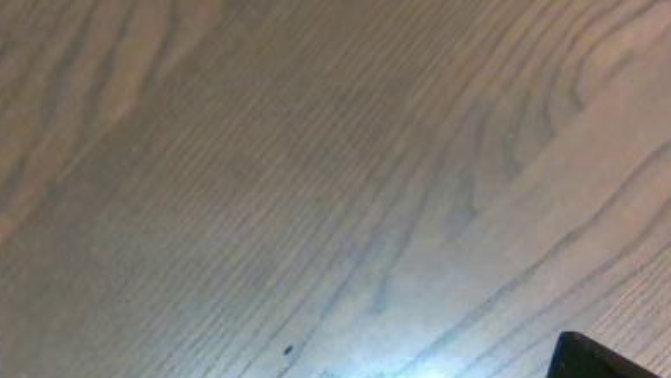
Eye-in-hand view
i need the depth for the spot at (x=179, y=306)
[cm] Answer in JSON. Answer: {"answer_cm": 30.7}
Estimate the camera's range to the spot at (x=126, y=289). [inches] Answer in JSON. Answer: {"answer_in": 11.9}
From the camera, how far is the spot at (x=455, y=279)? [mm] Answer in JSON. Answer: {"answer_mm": 332}
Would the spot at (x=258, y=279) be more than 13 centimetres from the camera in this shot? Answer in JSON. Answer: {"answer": true}
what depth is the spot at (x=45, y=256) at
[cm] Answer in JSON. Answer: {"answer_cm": 29.3}
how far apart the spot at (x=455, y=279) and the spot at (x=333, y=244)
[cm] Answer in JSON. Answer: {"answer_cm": 7.4}
